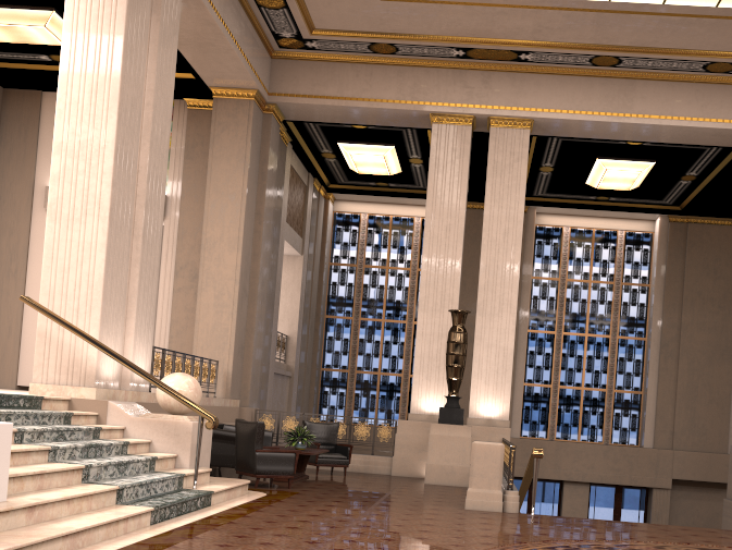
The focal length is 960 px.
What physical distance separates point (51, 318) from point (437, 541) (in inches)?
185

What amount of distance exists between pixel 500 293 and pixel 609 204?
25.1ft

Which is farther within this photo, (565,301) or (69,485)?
(565,301)

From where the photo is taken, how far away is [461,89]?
672 inches

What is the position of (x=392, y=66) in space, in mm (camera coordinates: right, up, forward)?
(475, 3590, 17281)

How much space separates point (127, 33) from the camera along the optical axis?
11.2m

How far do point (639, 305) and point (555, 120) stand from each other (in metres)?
8.23

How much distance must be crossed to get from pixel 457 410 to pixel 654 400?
9.45 m

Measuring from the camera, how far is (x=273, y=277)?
19.0m

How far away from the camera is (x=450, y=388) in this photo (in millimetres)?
15170

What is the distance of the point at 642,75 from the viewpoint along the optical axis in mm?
16740

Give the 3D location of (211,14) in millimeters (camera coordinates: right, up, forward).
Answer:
(-2107, 3544, 13910)

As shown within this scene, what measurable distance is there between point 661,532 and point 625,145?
33.3 ft

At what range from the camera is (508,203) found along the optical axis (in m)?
16.9

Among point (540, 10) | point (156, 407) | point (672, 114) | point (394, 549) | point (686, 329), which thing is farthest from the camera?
point (686, 329)

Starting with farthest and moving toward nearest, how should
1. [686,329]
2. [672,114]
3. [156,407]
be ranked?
[686,329] → [672,114] → [156,407]

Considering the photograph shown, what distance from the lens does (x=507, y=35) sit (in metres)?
16.0

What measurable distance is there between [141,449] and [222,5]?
709 cm

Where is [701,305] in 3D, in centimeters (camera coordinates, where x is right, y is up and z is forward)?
(808, -71, 2275)

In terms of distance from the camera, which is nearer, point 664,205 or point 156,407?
point 156,407

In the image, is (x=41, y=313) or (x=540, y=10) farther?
(x=540, y=10)

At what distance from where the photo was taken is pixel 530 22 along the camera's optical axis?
1543 cm

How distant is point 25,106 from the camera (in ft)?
59.4
